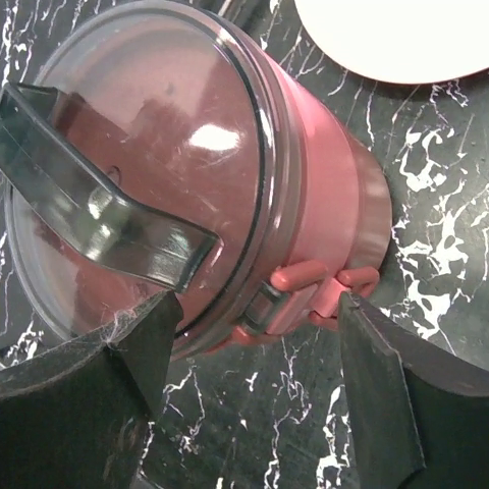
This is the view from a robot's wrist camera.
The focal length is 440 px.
[INFO] axial distance tip to the dark handle at 137,239 (centimetres): 0.6
[INFO] lateral gap to the top lid at 124,143 (centimetres; count right as positive): -5.0
[INFO] side shift to align with the dark handle at 137,239 (centimetres; positive means right): -3.4
